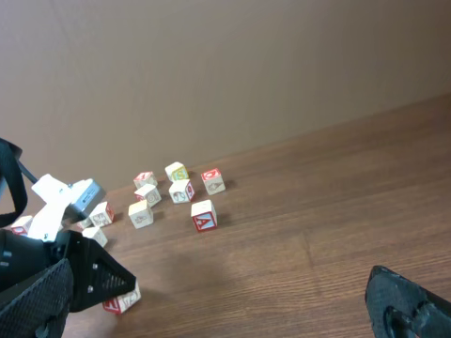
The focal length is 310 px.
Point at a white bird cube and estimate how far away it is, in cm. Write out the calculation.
Location: (140, 211)
Edge pixels: (136, 202), (145, 225)
Apparent size = √((145 − 136)² + (225 − 202)²) = 25 px
Real size ≈ 3.9 cm
Depth = focal length × real size / apparent size = 310 × 3.9 / 25 = 48.4 cm
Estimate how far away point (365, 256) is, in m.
0.31
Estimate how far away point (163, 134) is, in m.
0.61
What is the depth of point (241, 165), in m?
0.58
